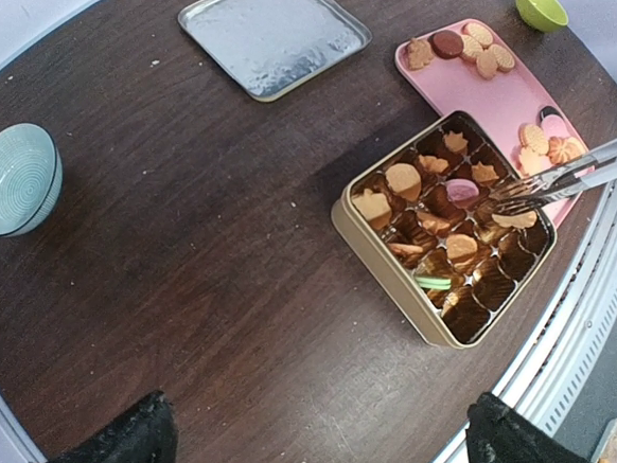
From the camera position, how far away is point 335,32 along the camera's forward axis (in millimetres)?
406

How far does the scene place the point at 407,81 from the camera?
1.331ft

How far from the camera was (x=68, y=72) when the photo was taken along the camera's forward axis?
341 mm

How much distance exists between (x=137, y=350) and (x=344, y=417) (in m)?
0.199

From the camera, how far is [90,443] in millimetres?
61

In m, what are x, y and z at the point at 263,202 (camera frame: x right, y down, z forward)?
(-0.043, -0.027, 0.338)

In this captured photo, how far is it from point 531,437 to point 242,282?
0.914ft

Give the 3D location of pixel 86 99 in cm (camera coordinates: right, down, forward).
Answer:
(-25.5, -15.1, 33.6)

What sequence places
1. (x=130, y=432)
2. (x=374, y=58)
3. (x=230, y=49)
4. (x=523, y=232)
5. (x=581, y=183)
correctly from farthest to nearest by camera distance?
(x=374, y=58), (x=230, y=49), (x=523, y=232), (x=581, y=183), (x=130, y=432)

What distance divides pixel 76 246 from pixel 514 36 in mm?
700

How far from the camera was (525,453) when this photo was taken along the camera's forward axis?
0.059 metres

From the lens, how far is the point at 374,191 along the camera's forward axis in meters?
0.319

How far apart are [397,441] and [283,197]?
0.868 ft

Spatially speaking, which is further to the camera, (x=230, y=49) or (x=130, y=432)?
(x=230, y=49)

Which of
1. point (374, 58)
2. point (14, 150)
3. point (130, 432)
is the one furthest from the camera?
point (374, 58)

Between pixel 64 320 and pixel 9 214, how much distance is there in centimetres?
12.0

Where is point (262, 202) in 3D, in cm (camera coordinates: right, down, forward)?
(-4.4, -2.7, 33.8)

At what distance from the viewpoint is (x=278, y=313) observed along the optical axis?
31.5 centimetres

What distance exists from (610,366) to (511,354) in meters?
0.207

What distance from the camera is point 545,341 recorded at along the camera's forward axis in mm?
350

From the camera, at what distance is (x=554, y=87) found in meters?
0.466

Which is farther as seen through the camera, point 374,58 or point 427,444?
point 374,58

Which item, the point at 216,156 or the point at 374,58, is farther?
the point at 374,58
